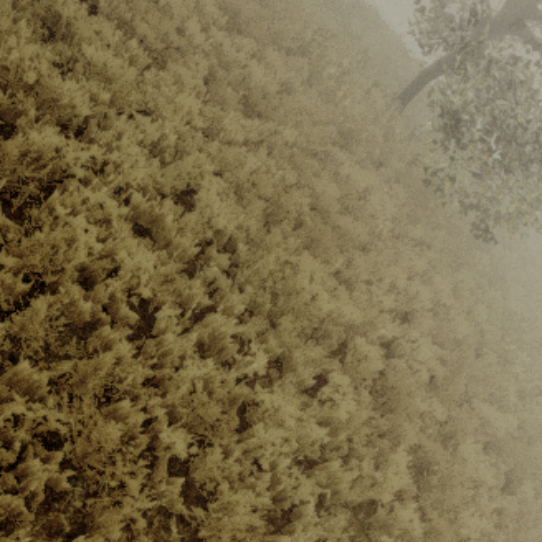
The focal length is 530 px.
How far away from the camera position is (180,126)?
7232 millimetres

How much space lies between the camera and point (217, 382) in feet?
17.0

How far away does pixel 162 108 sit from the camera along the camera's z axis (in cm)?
709

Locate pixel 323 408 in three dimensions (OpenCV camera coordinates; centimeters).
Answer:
(65, 168, 620)

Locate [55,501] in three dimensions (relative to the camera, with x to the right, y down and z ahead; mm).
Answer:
(-1549, 1700, 3929)

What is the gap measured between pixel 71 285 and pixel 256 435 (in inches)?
84.5

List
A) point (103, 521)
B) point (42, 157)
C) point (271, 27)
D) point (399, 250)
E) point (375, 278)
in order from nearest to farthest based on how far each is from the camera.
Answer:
point (103, 521)
point (42, 157)
point (375, 278)
point (399, 250)
point (271, 27)

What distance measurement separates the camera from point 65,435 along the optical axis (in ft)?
14.0

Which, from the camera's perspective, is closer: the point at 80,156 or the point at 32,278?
the point at 32,278

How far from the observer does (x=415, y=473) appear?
23.1ft

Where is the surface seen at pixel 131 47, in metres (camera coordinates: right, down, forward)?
(-1.77, -2.89, 7.61)

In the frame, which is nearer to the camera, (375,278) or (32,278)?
(32,278)

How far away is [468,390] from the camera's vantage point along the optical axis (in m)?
9.09

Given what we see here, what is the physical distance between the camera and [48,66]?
6.36 meters

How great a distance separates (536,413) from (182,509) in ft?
28.6

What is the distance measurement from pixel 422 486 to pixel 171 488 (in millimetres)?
4102

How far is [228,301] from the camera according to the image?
6135mm

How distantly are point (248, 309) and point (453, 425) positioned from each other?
402cm

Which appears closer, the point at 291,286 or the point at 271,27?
the point at 291,286

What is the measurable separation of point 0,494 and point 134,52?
19.0ft

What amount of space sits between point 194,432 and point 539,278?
50.8ft

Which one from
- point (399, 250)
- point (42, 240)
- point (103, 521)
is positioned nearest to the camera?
point (103, 521)

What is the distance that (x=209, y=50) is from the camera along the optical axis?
9.30 m
